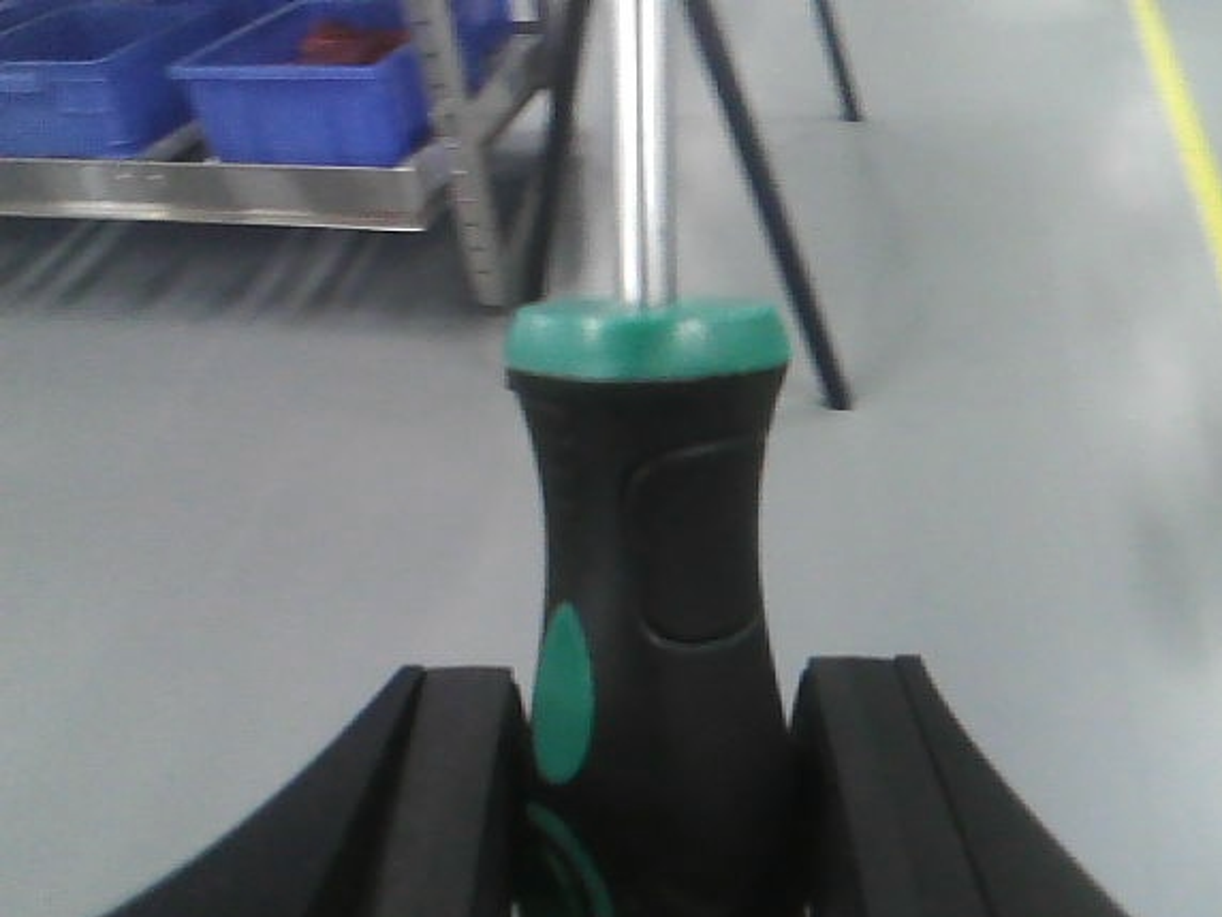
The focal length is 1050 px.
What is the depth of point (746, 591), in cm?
10.7
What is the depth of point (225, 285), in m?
2.10
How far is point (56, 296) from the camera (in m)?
2.10
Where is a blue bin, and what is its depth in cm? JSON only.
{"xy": [268, 107], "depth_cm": 163.4}
